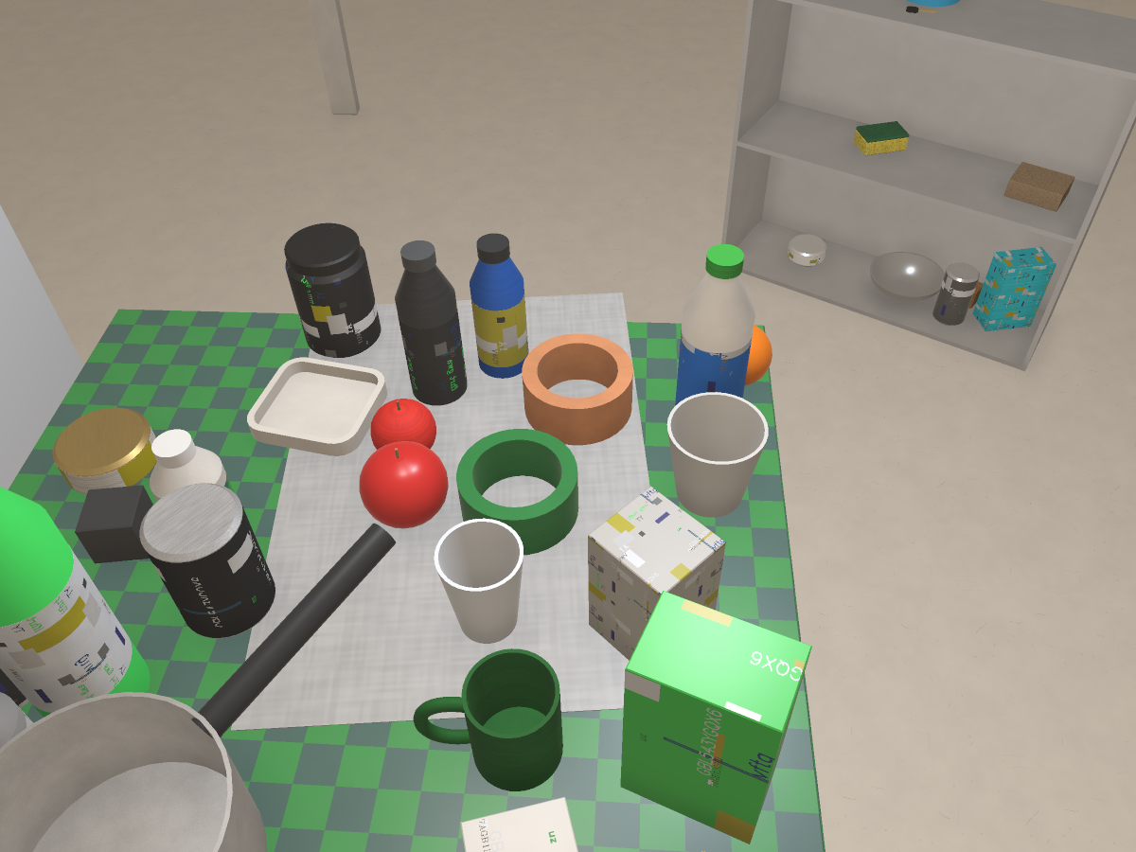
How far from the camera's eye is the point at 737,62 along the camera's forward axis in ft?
9.631

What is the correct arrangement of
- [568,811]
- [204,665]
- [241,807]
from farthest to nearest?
[204,665] → [568,811] → [241,807]

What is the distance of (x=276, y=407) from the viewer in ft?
3.085

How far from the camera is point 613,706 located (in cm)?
71.6

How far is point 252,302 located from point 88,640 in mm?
1623

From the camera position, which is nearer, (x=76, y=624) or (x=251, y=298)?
(x=76, y=624)

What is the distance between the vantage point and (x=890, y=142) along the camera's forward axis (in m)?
1.934

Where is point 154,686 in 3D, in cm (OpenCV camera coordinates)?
(-31.6, 20.0, 73.7)

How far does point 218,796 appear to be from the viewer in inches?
26.44

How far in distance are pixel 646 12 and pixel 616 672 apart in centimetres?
292.4

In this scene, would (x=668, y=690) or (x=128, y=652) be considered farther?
(x=128, y=652)

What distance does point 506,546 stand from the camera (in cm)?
73.7

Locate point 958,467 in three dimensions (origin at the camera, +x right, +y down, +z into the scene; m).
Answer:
(0.724, 0.076, 1.783)

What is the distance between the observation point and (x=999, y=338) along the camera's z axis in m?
2.015

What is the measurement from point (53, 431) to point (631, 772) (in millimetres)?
651

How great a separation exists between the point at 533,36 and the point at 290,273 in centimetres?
243.3

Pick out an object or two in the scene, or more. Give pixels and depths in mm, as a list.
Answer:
- box (707, 713): 550 mm
- cup (718, 440): 854 mm

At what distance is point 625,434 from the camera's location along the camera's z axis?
2.980 ft
